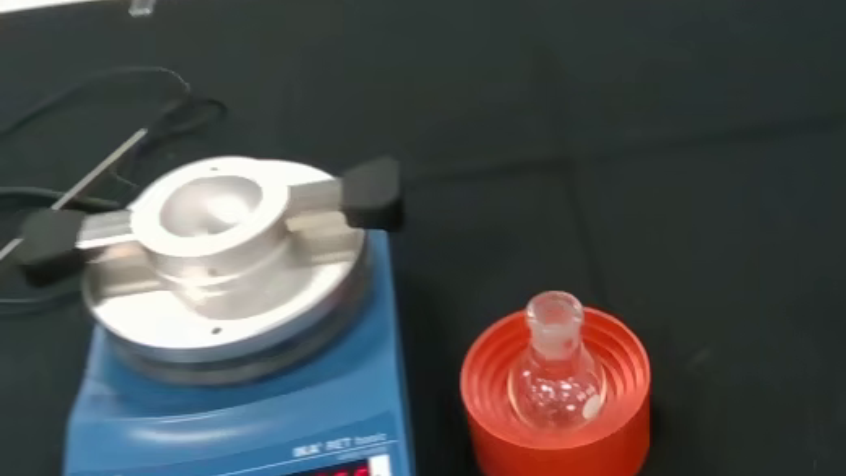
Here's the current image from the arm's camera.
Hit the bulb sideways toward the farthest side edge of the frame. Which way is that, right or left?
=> Left.
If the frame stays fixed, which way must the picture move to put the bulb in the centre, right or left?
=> Left.
